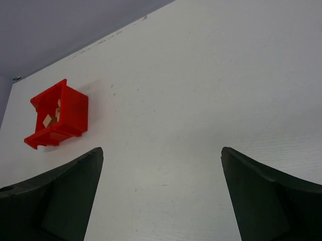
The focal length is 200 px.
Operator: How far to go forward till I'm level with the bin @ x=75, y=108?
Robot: Something like 24.8 cm.
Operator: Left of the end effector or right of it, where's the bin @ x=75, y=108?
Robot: Left, judging by the image.
